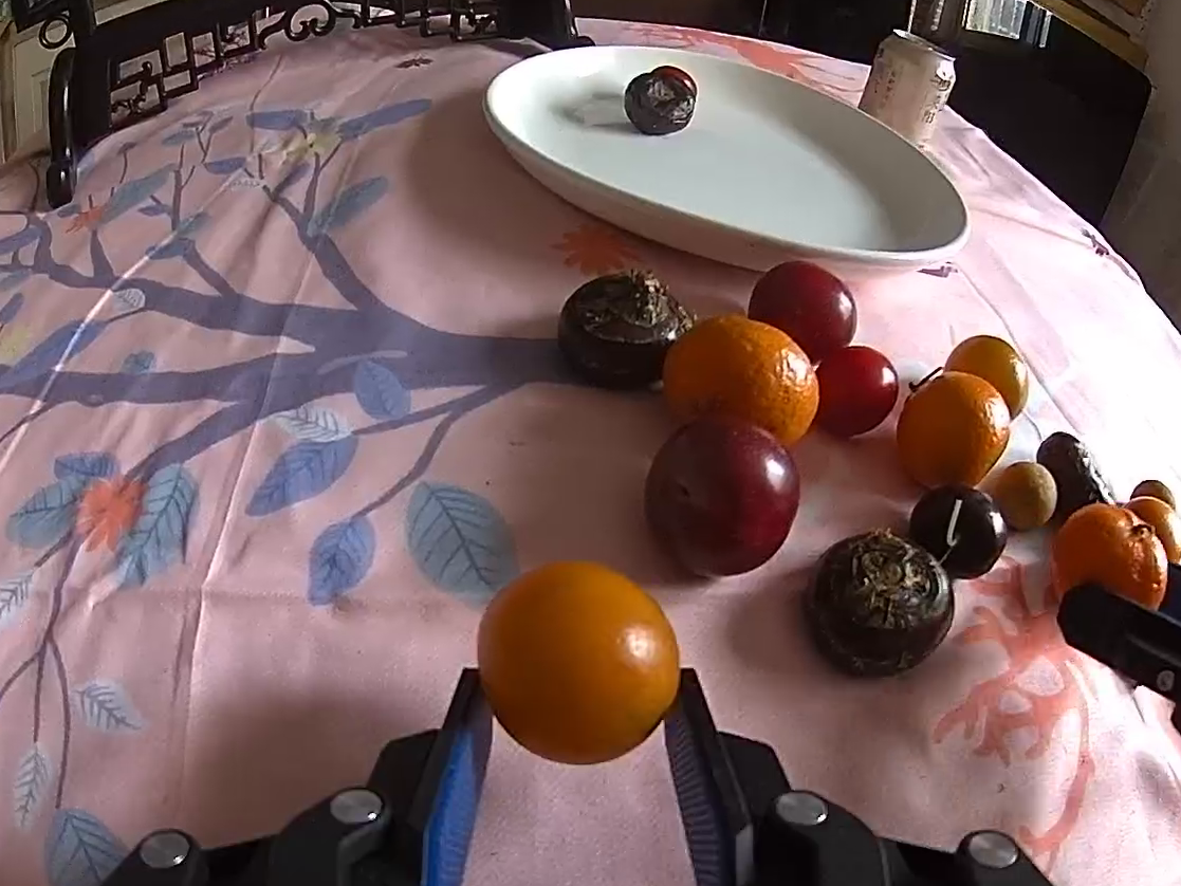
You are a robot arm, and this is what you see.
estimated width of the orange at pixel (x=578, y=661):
0.033m
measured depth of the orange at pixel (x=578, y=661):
0.100m
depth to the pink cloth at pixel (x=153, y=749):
0.124m
